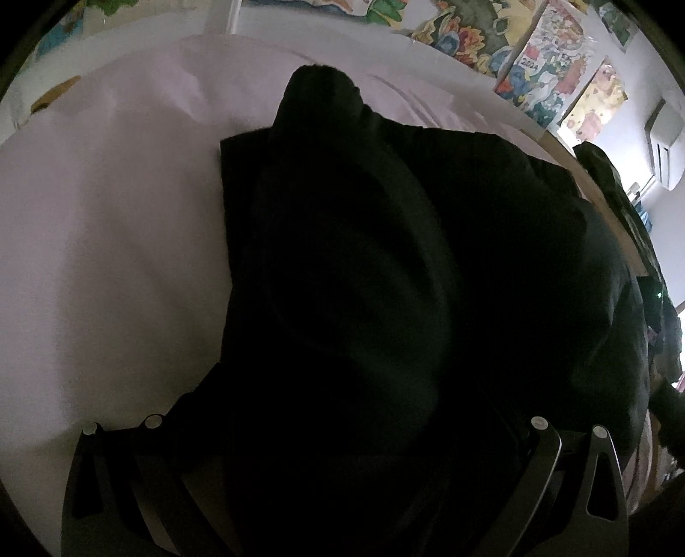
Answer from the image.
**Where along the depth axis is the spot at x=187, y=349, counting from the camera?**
Around 0.090 m.

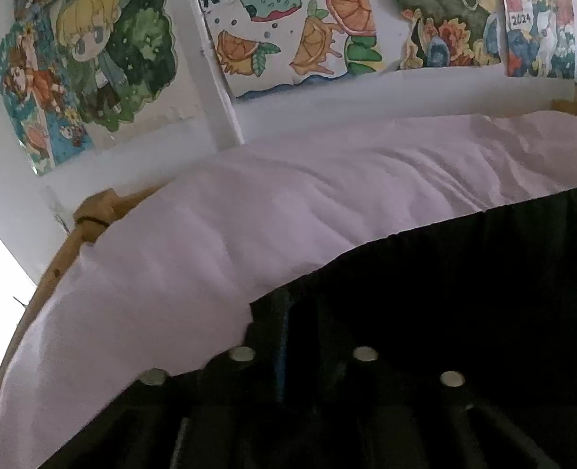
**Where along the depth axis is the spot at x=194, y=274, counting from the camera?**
Around 0.258 m.

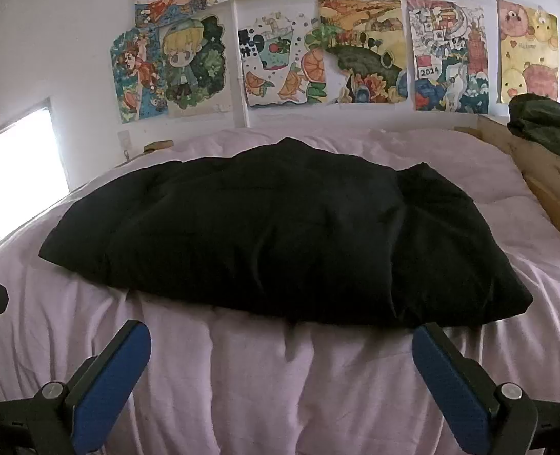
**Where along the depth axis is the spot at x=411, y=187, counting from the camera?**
Around 0.337 m.

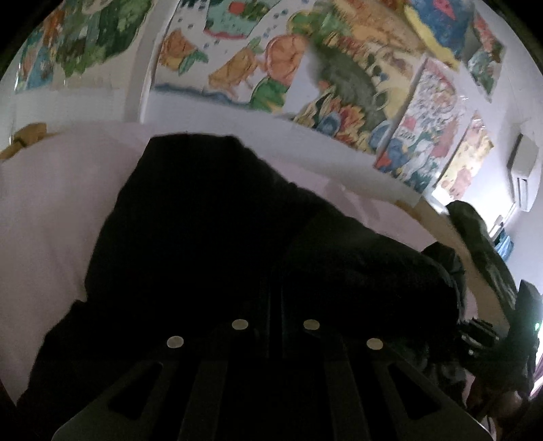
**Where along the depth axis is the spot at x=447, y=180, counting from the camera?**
Around 0.533 m.

